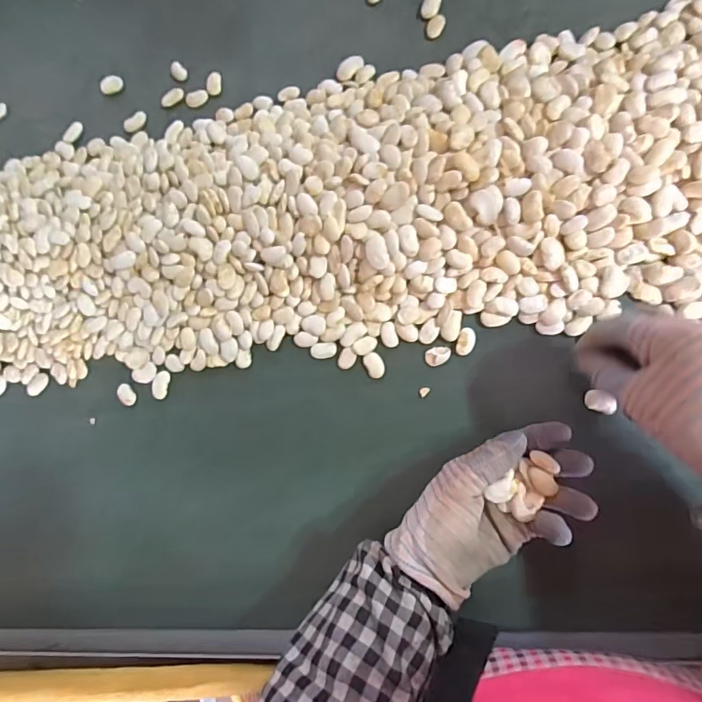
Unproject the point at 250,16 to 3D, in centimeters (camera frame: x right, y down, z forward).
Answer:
(-10.5, -34.8, 47.3)

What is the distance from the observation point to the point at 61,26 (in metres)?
0.524

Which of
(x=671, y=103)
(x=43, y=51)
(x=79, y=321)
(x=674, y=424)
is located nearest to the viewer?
(x=674, y=424)

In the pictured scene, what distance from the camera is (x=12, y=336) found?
1.613 ft

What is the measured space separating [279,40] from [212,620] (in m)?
0.587

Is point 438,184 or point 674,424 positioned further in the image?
point 438,184

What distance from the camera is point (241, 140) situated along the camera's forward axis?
1.483ft

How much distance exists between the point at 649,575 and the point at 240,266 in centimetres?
44.3

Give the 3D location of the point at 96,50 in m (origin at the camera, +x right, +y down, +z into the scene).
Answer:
(-0.285, -0.336, 0.509)

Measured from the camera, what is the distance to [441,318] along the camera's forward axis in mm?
407

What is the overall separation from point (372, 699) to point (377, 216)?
357mm

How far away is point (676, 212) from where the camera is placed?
373 mm

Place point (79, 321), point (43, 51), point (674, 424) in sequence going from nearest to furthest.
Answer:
point (674, 424) → point (79, 321) → point (43, 51)

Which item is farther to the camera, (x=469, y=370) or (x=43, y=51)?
(x=43, y=51)

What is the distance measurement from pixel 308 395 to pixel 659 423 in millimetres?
282

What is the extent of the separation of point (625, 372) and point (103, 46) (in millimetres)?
616

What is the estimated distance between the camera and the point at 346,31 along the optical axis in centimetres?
45.8

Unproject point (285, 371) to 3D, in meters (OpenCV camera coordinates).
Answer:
(-0.065, 0.020, 0.446)

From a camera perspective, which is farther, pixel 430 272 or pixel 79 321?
pixel 79 321

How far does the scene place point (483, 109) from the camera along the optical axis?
1.311ft

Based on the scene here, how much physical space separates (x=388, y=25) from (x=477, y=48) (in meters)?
0.094

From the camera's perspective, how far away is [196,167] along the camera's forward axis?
0.448 m

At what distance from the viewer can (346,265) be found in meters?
0.417
